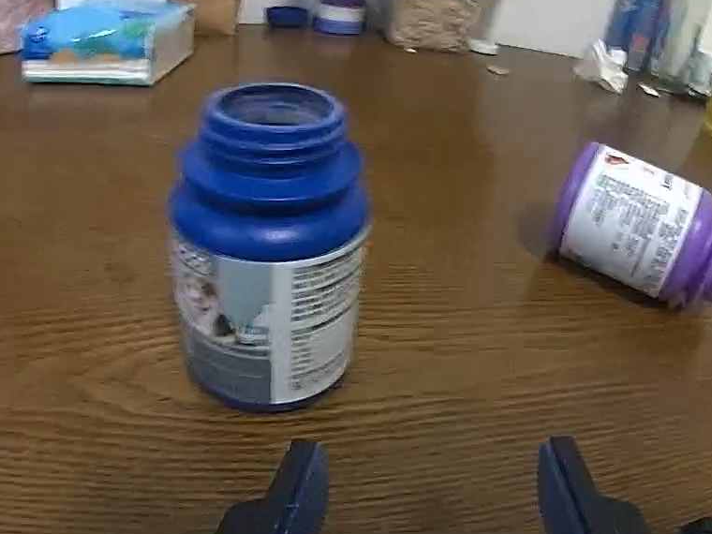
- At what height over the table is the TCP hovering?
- The fingertips are 51mm off the table.
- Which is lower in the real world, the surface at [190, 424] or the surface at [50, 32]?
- Of the surface at [190, 424] and the surface at [50, 32], the surface at [190, 424] is lower.
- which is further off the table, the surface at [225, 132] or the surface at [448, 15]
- Of the surface at [225, 132] and the surface at [448, 15], the surface at [225, 132] is higher.
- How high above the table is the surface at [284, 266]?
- Measured up from the table, the surface at [284, 266] is at 64mm.
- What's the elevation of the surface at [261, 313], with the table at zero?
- Measured up from the table, the surface at [261, 313] is at 48mm.
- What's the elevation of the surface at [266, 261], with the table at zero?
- The surface at [266, 261] is 65mm above the table.
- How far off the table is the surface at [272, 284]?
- The surface at [272, 284] is 58mm above the table.
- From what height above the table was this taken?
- The camera is 159mm above the table.
